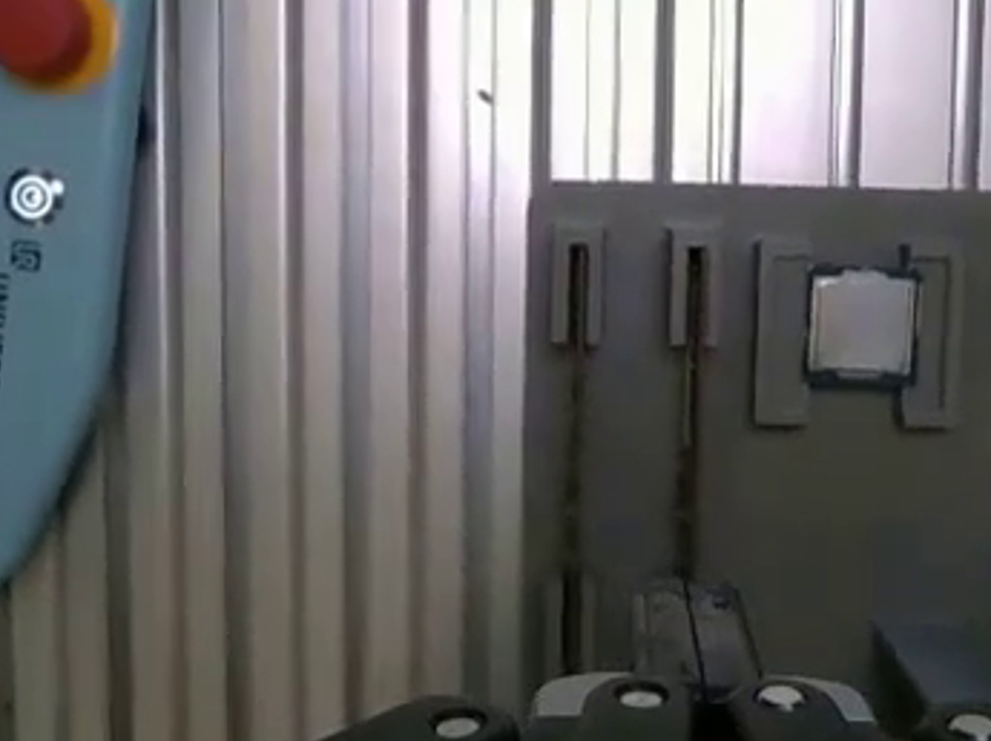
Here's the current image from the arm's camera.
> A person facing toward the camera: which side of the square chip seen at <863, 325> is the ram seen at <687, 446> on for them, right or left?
right
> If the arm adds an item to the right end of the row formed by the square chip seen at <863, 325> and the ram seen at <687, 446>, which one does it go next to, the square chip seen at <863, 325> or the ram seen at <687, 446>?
the square chip
